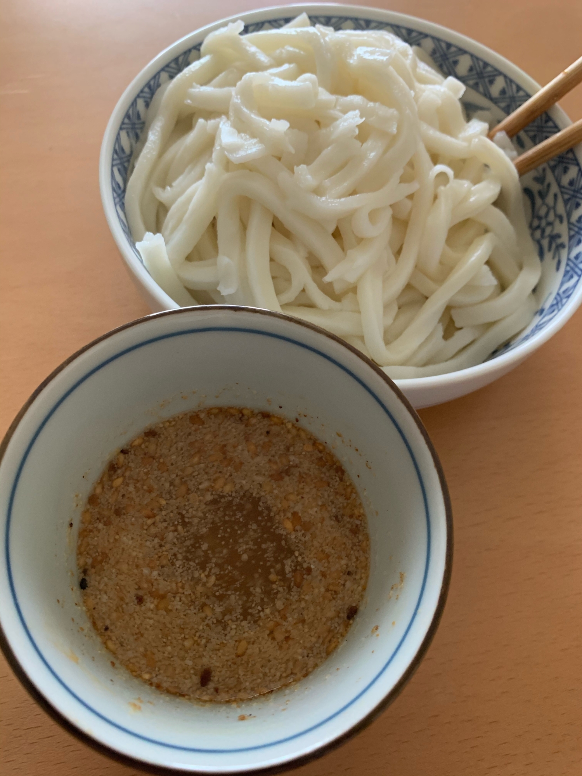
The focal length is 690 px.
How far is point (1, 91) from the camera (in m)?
0.282
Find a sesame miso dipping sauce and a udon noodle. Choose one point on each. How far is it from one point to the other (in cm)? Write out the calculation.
Sesame miso dipping sauce: at (223, 554), depth ≈ 20.5 cm
Udon noodle: at (336, 197), depth ≈ 21.3 cm
Offset across the image ≈ 11.4 cm
Depth offset = 21.3 - 20.5 = 0.8 cm
Straight-line distance = √(offset across the image² + depth offset²) = √(11.4² + 0.8²) = 11.4 cm
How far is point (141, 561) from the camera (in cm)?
20.2
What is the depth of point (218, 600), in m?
0.198
